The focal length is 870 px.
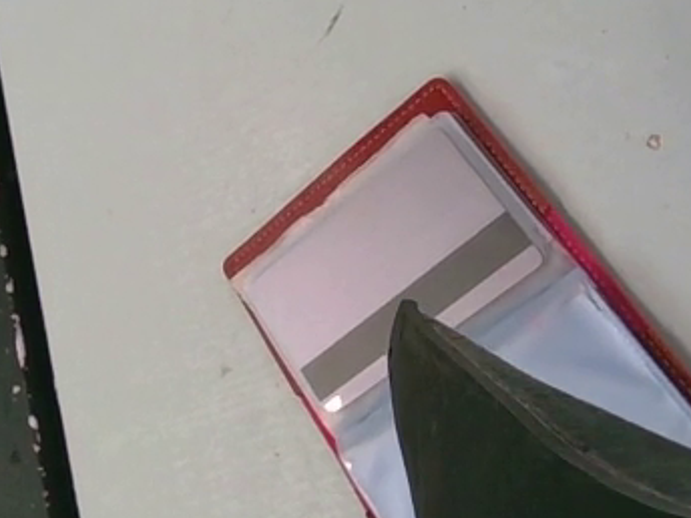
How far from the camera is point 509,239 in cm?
27.1

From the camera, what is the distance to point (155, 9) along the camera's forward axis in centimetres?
35.5

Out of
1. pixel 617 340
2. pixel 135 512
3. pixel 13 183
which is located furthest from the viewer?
pixel 13 183

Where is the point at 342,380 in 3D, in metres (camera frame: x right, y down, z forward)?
(-0.002, 0.040, 0.290)

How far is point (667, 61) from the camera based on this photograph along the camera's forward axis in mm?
266

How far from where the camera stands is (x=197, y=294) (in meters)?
0.33

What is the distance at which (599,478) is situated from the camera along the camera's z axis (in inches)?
3.36

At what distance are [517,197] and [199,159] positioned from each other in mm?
127

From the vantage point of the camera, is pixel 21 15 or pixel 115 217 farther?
pixel 21 15

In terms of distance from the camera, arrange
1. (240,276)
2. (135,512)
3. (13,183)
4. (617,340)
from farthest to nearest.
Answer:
(13,183), (135,512), (240,276), (617,340)

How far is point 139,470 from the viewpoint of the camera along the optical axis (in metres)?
0.34

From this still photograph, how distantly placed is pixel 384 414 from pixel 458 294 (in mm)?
45

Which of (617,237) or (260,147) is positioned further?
(260,147)

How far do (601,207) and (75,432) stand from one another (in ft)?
0.73

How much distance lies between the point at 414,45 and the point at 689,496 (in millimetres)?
239

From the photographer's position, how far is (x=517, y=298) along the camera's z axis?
0.879 feet

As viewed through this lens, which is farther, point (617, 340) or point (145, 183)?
point (145, 183)

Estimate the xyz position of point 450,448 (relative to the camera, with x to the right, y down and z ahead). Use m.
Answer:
(0.013, 0.025, 0.122)

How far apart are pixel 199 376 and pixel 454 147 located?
0.420ft

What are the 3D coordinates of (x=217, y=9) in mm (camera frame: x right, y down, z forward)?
(-51, -100, 341)

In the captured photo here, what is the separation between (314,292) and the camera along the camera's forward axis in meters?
0.30

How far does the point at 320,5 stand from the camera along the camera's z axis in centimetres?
32.0

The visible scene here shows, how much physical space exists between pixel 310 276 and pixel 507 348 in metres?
0.07
